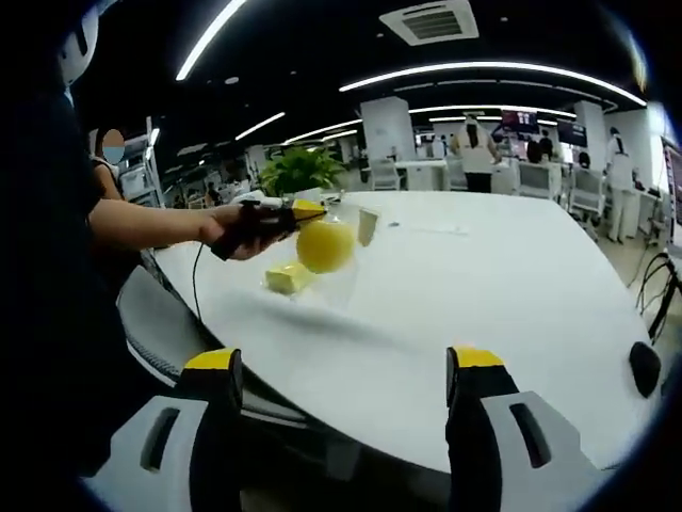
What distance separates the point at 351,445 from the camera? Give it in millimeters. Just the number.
173
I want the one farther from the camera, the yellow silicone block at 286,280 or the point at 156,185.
point at 156,185
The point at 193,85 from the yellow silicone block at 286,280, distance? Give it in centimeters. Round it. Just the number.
402
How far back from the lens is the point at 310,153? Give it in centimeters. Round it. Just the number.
89
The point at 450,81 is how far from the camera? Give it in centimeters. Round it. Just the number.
368
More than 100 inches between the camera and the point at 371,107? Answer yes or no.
Yes.
